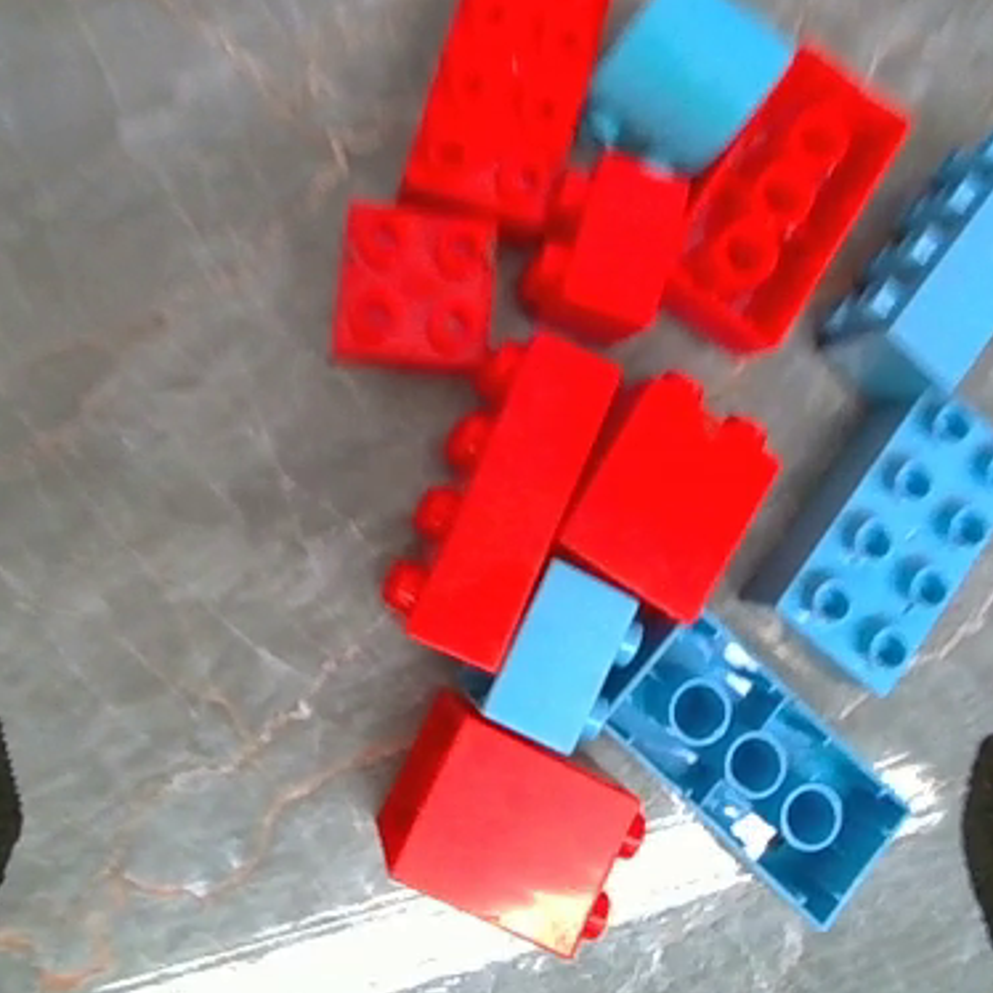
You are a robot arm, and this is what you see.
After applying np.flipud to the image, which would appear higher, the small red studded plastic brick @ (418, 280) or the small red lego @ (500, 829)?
The small red lego
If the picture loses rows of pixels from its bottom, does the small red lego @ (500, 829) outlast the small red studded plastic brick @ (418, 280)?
No
